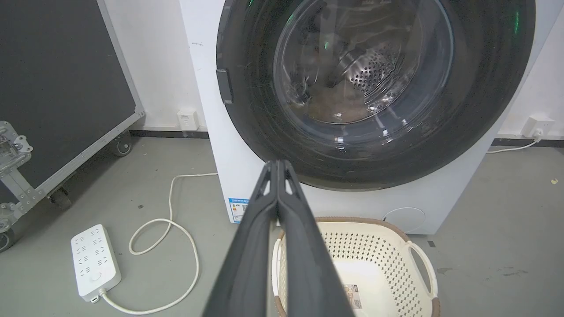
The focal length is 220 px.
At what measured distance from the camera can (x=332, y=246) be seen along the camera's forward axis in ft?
1.88

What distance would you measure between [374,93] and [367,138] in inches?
3.69

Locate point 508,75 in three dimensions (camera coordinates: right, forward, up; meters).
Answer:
(0.351, 0.312, 0.121)

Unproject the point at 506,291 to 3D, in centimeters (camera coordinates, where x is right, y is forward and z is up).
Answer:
(57.1, 50.2, -35.0)

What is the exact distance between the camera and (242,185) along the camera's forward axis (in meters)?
0.57

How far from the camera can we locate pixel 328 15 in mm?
359

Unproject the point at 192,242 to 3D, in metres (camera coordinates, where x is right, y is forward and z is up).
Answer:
(-0.272, 0.652, -0.275)

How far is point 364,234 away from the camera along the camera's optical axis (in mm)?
539

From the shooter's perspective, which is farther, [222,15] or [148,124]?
[148,124]

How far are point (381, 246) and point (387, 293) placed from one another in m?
0.11

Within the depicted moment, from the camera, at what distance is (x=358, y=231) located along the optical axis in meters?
0.54

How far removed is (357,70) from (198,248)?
63.9 cm

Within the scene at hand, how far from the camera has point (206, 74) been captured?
40.8cm

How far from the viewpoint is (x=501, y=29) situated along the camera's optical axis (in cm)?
28.9

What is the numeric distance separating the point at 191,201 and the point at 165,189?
153 millimetres

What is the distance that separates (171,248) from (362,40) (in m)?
0.73

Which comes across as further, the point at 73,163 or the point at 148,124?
the point at 148,124

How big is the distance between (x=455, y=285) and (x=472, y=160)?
1.087 ft

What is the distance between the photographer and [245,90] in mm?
396

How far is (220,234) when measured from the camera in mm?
675

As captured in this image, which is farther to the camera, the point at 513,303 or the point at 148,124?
the point at 148,124

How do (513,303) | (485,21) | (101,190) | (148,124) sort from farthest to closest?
(148,124)
(101,190)
(513,303)
(485,21)

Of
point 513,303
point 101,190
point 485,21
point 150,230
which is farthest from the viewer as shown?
point 101,190
